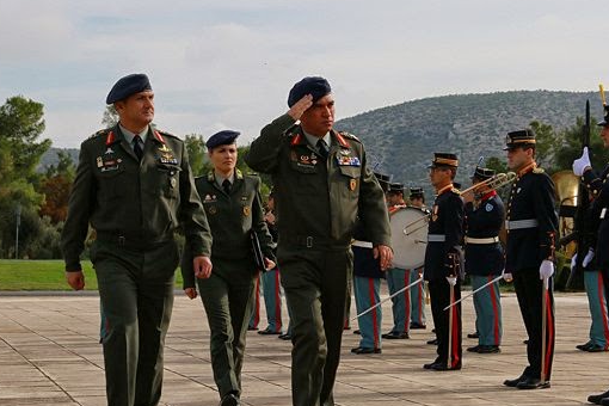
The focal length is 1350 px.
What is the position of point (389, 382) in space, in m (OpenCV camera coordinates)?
(0.72, 1.52, 11.39)

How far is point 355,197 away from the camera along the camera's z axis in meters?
7.98

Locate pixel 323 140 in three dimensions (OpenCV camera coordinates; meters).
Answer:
(0.11, -0.37, 7.94)

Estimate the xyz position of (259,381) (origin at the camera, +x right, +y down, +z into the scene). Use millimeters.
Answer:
(-383, 1526, 11558)

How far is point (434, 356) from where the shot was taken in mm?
14259

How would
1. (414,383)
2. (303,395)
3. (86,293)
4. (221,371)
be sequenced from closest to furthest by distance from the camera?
1. (303,395)
2. (221,371)
3. (414,383)
4. (86,293)

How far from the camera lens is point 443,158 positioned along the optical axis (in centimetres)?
1345

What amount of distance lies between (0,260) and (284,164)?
5255 cm

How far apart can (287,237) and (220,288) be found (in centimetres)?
178

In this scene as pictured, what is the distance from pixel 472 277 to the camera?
15453 mm

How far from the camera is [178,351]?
14915 mm

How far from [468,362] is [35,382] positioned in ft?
14.5

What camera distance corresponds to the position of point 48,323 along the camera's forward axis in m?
20.6

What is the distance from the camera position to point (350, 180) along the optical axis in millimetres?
7920

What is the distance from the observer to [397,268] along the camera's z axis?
17.1 metres

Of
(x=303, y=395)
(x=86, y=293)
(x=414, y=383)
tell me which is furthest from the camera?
(x=86, y=293)

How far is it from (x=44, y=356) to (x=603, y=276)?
258 inches

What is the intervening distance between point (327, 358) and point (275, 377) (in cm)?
410

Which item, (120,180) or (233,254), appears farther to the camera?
(233,254)

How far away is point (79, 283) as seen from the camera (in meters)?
8.13

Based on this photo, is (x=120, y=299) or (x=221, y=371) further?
(x=221, y=371)

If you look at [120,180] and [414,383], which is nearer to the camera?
[120,180]

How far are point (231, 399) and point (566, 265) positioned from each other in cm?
2348
